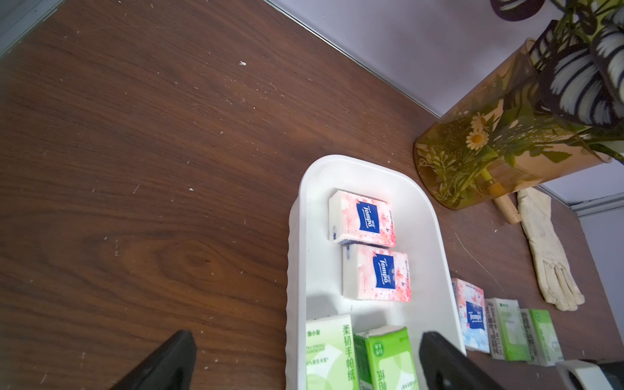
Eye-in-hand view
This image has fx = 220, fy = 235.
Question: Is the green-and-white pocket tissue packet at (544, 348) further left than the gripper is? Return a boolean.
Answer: False

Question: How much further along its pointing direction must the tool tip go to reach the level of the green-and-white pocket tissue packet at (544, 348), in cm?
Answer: 13.7 cm.

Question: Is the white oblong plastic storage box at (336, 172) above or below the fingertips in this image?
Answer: Above.

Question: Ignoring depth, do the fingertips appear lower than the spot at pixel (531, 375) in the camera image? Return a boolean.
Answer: False.

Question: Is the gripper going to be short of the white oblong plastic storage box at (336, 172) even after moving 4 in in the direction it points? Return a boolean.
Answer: True

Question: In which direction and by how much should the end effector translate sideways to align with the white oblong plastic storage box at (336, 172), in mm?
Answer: Right: 26 mm.

